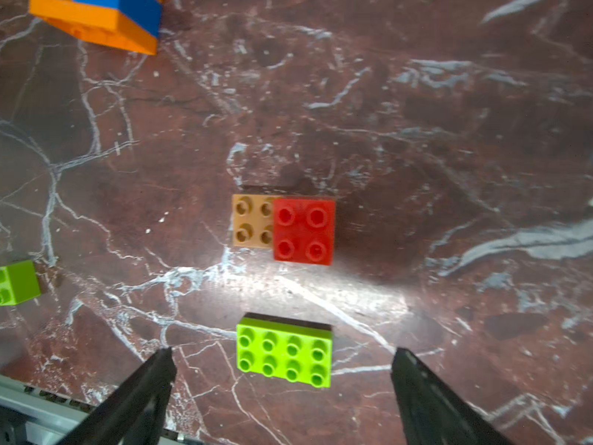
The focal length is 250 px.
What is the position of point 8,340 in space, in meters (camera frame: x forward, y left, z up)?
(0.232, 0.288, -0.110)

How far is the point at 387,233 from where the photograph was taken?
152 mm

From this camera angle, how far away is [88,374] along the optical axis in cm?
21.8

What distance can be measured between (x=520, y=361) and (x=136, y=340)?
0.866 ft

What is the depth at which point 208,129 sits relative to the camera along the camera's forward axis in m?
0.161

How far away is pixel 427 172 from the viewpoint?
0.469ft

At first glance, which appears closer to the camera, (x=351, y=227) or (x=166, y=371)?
(x=166, y=371)

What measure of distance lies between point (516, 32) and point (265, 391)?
247 mm

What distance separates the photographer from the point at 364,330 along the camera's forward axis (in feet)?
0.538

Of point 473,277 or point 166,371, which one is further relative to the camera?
point 473,277

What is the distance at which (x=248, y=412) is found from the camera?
19.1 cm

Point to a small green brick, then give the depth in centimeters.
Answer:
(8, 282), 19.3 centimeters

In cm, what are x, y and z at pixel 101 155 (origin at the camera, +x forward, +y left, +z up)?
(18.0, 14.9, 4.7)

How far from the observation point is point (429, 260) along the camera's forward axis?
15.0cm

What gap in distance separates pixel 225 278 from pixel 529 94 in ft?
0.646

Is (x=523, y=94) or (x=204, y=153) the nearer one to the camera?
(x=523, y=94)

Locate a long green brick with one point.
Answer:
[285,356]

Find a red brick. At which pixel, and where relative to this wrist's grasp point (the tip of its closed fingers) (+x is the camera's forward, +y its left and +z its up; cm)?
(303,230), offset (3.4, -0.9, 4.5)

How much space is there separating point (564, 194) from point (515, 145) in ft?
0.107

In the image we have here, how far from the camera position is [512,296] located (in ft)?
0.477

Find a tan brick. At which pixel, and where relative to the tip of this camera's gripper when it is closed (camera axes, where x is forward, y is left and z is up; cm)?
[249, 220], offset (5.9, 2.4, 5.0)
